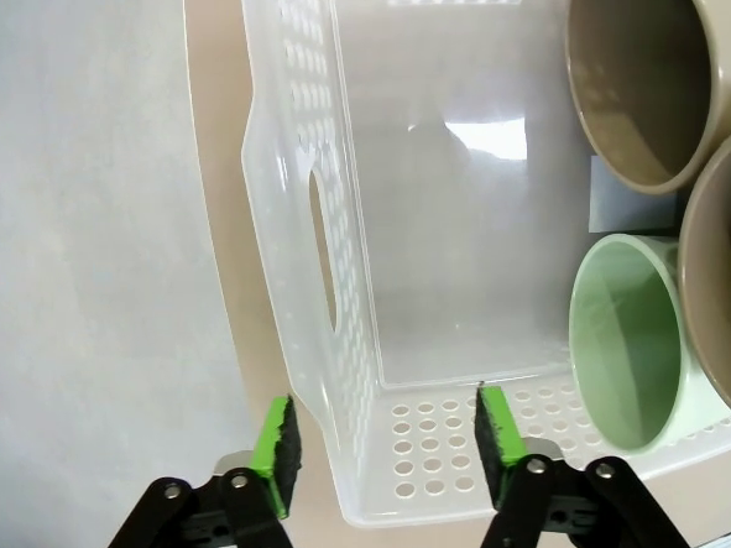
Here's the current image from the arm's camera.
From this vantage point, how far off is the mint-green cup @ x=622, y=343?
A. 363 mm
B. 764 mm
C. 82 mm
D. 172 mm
D
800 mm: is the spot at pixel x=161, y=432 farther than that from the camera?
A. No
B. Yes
B
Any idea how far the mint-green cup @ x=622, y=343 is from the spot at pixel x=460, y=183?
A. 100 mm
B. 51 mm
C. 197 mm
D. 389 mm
A
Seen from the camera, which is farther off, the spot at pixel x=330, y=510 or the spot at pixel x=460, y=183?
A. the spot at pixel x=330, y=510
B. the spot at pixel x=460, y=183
A
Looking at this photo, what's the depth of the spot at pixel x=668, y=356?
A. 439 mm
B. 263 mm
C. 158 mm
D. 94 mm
C
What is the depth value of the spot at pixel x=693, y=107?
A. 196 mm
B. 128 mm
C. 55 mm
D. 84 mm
B
